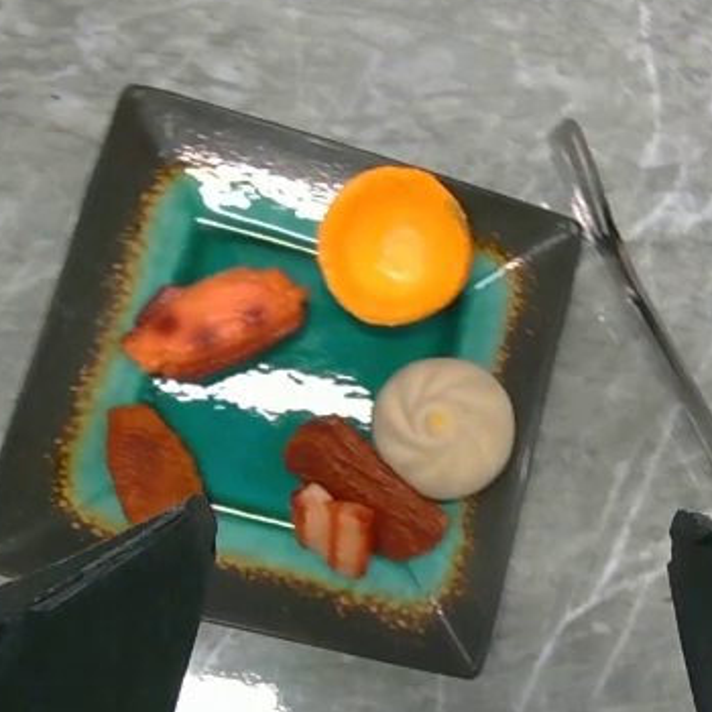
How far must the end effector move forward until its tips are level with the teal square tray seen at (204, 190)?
21.3 centimeters

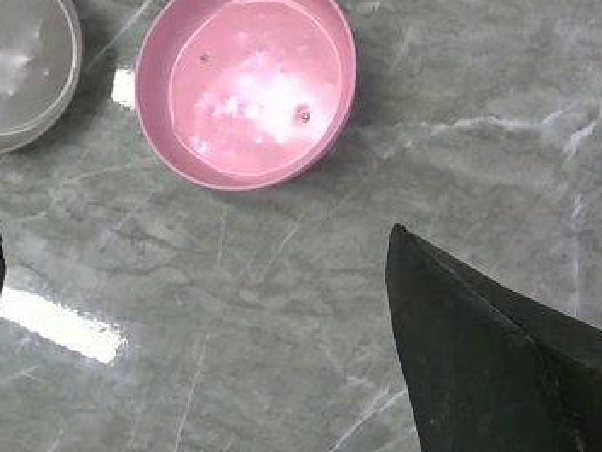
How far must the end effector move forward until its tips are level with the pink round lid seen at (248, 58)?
18.2 centimeters

